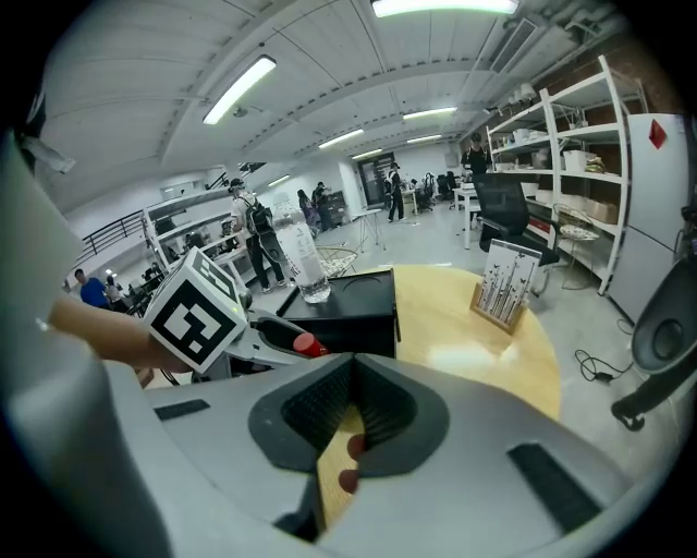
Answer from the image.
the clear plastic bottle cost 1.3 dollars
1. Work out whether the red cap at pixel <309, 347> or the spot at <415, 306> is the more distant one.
The spot at <415, 306>.
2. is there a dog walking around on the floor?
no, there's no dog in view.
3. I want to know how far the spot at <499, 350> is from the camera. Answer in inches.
Approximately 8.1 inches.
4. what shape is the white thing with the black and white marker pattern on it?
a cube
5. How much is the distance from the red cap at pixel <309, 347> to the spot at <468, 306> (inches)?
Approximately 12.9 inches.
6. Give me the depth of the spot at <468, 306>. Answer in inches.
Approximately 12.2 inches.
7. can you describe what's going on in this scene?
it's a fisheye view over a gripper in a big, bright workshop or office space. there's a light wooden table with a black box, a clear bottle and a small stand with a printed card. several people are standing around in the background near shelves and desks.
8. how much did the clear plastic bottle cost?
1.3 dollars
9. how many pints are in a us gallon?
8 pints
